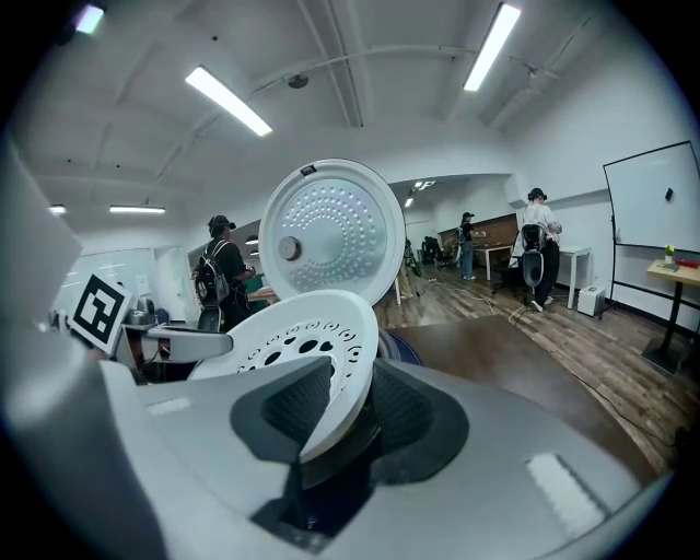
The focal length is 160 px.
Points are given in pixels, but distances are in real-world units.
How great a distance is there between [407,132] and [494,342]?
3316 millimetres

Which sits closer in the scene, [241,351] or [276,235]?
[241,351]

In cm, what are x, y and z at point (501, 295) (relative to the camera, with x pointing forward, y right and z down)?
(221.1, 246.8, 29.8)

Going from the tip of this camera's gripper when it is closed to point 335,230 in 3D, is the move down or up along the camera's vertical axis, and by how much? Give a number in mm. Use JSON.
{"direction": "up", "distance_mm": 133}

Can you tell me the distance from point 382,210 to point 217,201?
460.3 centimetres

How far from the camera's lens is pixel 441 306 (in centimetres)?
244.9

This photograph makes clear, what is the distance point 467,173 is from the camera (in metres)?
2.191

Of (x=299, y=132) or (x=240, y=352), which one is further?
(x=299, y=132)

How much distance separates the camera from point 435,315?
7.270ft

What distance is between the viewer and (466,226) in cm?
338.4

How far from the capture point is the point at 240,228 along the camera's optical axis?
3.125 meters

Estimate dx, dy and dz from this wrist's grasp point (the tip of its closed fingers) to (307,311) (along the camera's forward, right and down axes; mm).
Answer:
(125, -57, -5)

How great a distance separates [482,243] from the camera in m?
3.590

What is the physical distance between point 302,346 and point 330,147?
3.366m

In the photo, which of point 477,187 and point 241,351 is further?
point 477,187

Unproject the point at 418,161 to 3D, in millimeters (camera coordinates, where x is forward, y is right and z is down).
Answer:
(2333, 1094, -1939)

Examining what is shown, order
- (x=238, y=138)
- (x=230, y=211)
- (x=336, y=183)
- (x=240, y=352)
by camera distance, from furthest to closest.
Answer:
1. (x=230, y=211)
2. (x=238, y=138)
3. (x=336, y=183)
4. (x=240, y=352)

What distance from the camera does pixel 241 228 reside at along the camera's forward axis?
10.375ft

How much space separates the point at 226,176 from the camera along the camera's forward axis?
9.396ft

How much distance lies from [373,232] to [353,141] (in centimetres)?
318.3

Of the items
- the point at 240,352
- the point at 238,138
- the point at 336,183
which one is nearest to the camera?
the point at 240,352

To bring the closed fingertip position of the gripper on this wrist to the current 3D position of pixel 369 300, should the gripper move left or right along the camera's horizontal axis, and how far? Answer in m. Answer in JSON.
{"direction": "right", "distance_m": 0.034}

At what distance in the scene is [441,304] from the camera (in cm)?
254.3

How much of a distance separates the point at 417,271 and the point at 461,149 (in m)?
2.385

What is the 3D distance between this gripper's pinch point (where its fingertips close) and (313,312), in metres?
0.132

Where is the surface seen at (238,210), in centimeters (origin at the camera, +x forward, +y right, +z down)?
(303.6, -243.7, -144.9)

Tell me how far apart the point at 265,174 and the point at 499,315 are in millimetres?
3907
